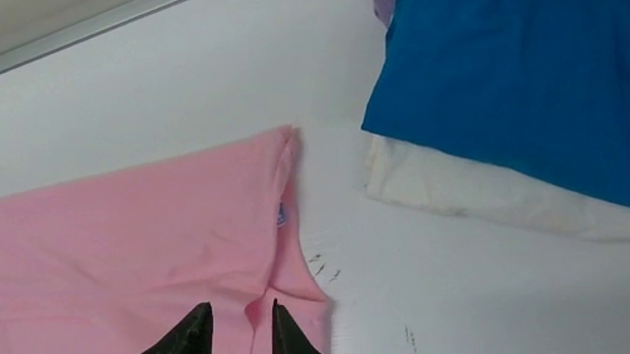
Operator: Straight-line distance, gripper fingertips to the pink t-shirt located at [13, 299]? Use a full sentence.
Robot: The distance from the fingertips to the pink t-shirt is 446 mm.
